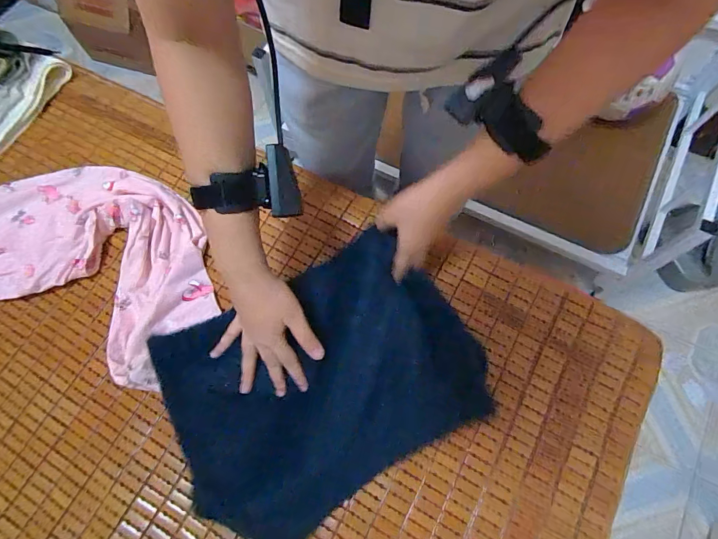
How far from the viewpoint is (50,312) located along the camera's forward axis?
0.517 m

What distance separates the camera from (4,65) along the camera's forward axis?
0.621 metres

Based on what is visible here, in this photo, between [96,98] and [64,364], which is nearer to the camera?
[64,364]

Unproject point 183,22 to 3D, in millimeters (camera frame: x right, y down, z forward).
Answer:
(-136, -190, 300)

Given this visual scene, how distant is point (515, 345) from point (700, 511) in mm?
816

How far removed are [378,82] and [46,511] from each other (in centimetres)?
63.9

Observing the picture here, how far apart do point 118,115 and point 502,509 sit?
80.8 cm

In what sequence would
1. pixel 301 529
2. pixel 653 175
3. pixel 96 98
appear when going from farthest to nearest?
pixel 653 175, pixel 96 98, pixel 301 529

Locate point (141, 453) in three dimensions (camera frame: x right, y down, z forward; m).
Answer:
(-0.270, 0.229, 0.449)

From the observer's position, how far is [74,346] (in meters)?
0.498

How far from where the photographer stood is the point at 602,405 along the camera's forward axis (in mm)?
459

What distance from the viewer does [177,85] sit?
1.034 ft

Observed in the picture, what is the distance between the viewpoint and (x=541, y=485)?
42.7 centimetres

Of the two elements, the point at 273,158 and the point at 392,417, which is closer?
the point at 273,158

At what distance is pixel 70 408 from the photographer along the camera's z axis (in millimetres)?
469

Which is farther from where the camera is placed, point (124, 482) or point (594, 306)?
point (594, 306)

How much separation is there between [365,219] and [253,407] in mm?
296

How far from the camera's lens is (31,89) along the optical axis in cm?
64.5

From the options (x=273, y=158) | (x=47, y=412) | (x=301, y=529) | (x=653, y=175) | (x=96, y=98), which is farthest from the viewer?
(x=653, y=175)

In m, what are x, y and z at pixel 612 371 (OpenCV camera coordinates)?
(0.319, 0.130, 0.472)

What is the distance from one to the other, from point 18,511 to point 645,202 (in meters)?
1.306

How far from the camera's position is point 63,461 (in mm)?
446

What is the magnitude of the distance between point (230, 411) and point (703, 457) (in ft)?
3.672
